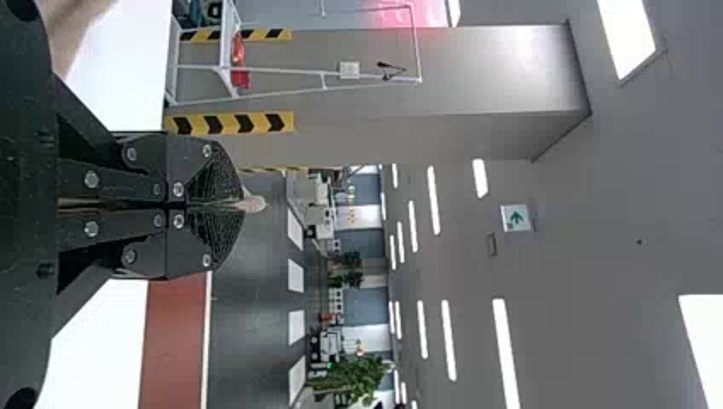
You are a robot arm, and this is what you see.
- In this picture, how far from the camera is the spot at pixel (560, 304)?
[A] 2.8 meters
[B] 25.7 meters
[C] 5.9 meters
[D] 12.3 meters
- A
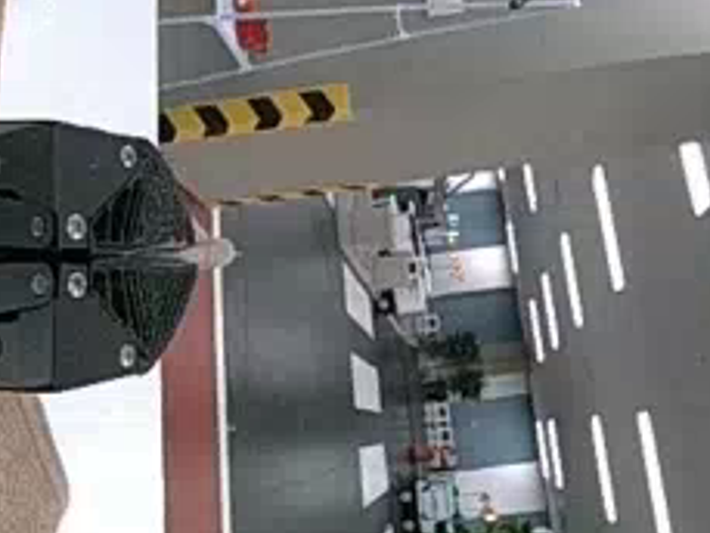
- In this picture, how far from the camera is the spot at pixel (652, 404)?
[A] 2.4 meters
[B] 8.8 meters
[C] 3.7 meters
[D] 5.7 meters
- D
